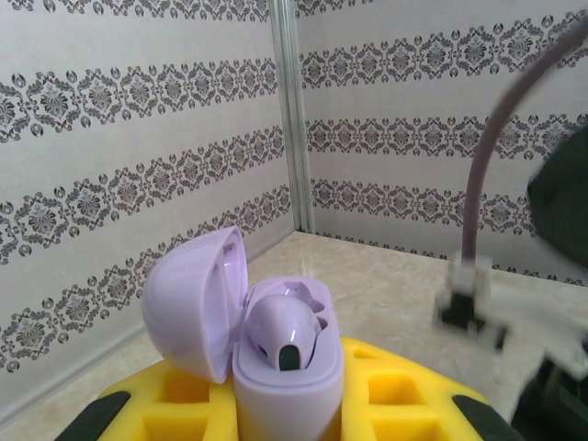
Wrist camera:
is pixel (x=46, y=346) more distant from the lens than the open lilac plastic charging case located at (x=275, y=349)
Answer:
Yes.
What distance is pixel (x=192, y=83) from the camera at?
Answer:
About 0.595 m.
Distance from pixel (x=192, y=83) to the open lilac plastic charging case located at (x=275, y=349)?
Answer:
Looks like 0.612 m.
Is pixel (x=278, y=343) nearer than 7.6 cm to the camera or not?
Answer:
Yes.
